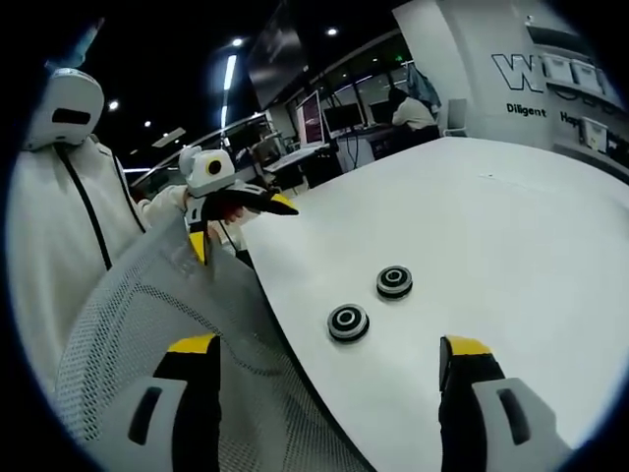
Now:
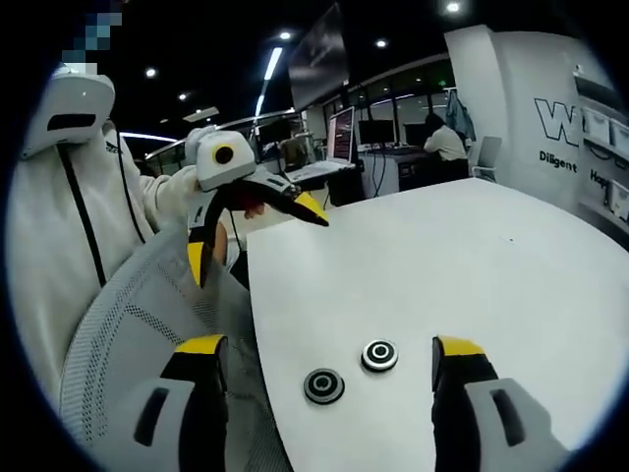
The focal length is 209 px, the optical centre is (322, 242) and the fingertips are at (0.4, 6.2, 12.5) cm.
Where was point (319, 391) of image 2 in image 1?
[344, 326]
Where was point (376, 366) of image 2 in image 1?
[393, 290]
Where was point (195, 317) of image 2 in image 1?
[206, 292]
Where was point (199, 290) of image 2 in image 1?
[205, 269]
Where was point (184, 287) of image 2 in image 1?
[191, 268]
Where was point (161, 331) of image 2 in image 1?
[176, 305]
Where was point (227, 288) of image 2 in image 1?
[232, 269]
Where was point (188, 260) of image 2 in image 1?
[191, 244]
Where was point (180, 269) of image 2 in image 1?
[185, 253]
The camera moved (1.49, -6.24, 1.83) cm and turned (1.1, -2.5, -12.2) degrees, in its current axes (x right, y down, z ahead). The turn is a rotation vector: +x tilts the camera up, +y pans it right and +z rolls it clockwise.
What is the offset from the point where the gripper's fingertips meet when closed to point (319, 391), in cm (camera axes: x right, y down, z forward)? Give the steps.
In image 1: (344, 326)
Lens distortion: too large to triangulate
Depth ≈ 17.6 cm
Right of the camera ≈ -0.3 cm
Down from the camera ≈ 15.4 cm
Offset = (right, down, depth) - fingertips = (-0.3, 15.4, 17.6) - (0.4, 6.2, 12.5) = (-0.7, 9.2, 5.1) cm
Between the fingers? no
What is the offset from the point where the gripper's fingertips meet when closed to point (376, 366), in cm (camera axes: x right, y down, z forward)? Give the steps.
In image 1: (393, 290)
Lens distortion: too large to triangulate
Depth ≈ 19.4 cm
Right of the camera ≈ 5.9 cm
Down from the camera ≈ 13.5 cm
Offset = (right, down, depth) - fingertips = (5.9, 13.5, 19.4) - (0.4, 6.2, 12.5) = (5.5, 7.3, 6.9) cm
Between the fingers? no
